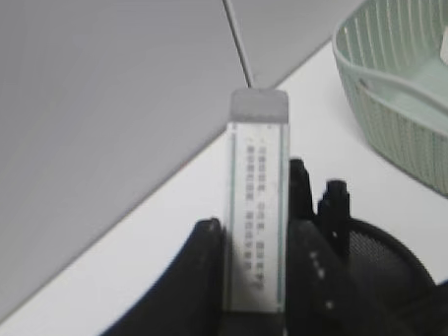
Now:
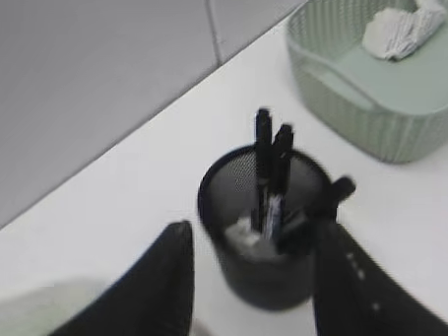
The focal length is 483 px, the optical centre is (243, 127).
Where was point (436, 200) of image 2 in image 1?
out of view
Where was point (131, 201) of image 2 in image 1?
hidden
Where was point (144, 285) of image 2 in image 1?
on the gripper
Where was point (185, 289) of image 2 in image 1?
on the gripper
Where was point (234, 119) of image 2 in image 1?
hidden
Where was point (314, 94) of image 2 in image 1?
[383, 128]
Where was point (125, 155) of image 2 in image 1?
[139, 229]
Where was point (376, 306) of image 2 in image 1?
on the gripper
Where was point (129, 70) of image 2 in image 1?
[133, 118]
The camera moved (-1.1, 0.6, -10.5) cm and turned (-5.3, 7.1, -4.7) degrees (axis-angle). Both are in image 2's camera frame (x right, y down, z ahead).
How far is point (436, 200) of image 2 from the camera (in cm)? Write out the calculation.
In image 1: out of view, so can't triangulate
Depth by eye ≈ 37.7 cm
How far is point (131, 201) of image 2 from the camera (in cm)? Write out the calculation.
In image 1: hidden, so can't triangulate
Depth by eye ≈ 39.7 cm
